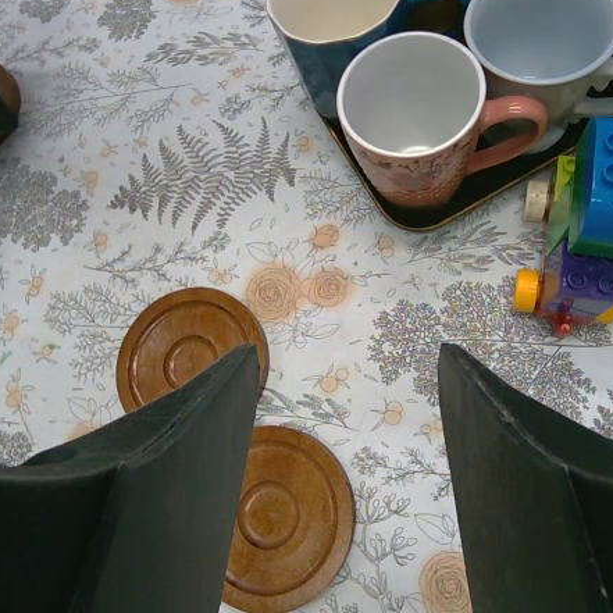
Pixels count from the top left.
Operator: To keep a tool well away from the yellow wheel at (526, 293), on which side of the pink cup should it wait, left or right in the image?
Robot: left
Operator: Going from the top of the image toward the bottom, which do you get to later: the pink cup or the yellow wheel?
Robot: the yellow wheel
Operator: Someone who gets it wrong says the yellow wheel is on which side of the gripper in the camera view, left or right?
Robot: left
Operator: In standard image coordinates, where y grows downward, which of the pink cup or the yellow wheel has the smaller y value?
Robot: the pink cup
